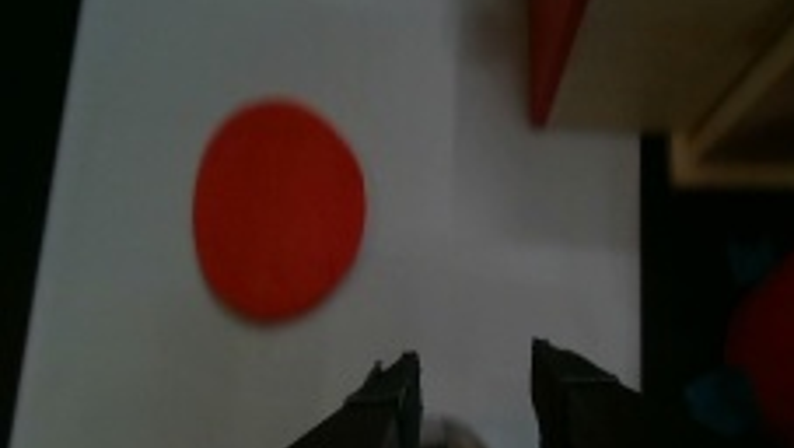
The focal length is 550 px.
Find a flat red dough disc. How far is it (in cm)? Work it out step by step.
Position in the image: (281, 204)
Edges: (194, 211), (365, 211)
Apparent span = 365 - 194 = 171 px
True span: about 8.0 cm
Distance from the camera = focal length * true span / apparent span = 550 * 8.0 / 171 = 25.7 cm
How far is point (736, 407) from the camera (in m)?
0.265
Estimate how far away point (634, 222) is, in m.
0.277
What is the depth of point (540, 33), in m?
0.259
